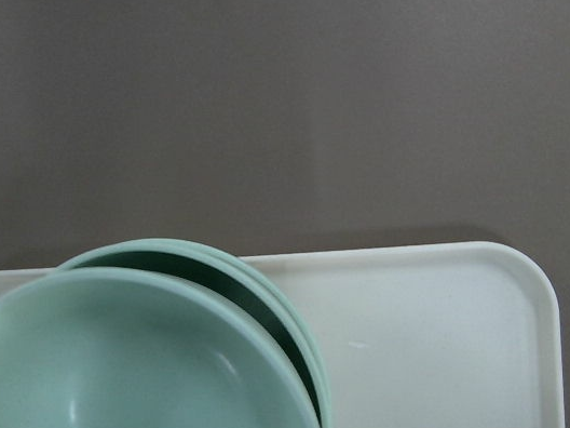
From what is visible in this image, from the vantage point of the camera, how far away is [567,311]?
0.24m

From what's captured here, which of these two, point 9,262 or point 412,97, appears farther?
point 9,262

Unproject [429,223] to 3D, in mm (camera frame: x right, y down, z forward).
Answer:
(70, 4, 243)

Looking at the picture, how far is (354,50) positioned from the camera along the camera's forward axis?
0.802 ft

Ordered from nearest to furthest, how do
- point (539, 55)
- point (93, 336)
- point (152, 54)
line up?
1. point (93, 336)
2. point (539, 55)
3. point (152, 54)

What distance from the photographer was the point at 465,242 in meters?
0.23

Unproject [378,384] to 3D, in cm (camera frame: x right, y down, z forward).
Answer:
(4.6, 8.4, 24.5)

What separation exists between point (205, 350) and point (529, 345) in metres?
0.15

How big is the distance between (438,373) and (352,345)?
4.3cm

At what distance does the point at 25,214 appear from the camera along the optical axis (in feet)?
0.87

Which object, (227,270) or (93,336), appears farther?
(227,270)

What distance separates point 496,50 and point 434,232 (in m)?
0.09

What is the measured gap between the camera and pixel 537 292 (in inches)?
9.17

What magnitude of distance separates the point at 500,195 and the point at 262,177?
0.377 feet

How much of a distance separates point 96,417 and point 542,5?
26.9 cm

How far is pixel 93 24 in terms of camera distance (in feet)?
0.85

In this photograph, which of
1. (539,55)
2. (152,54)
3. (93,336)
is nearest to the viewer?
(93,336)

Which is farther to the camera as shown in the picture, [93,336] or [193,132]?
[193,132]

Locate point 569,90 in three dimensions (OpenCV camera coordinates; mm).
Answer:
(133, -58, 234)

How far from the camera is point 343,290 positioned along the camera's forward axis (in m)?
0.24

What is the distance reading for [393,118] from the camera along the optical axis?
0.799ft

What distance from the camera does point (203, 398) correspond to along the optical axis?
0.675 feet

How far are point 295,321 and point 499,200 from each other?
114 mm
